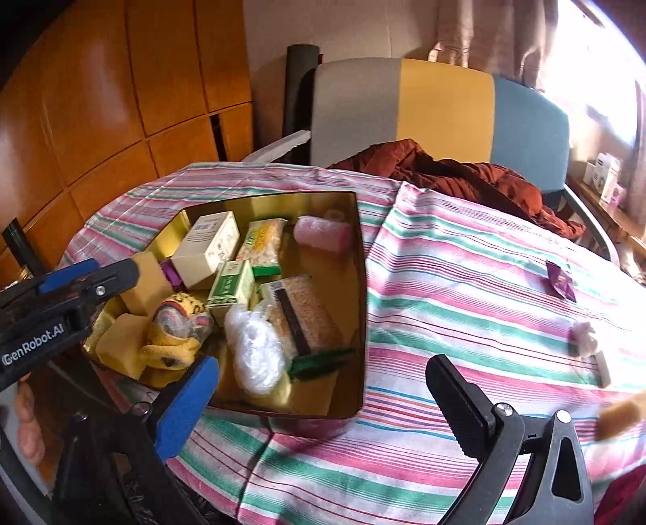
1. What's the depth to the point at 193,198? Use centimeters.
49.7 cm
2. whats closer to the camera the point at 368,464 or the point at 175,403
the point at 175,403
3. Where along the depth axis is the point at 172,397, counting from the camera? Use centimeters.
7.1 cm
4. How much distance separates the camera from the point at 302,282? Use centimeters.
24.7 cm
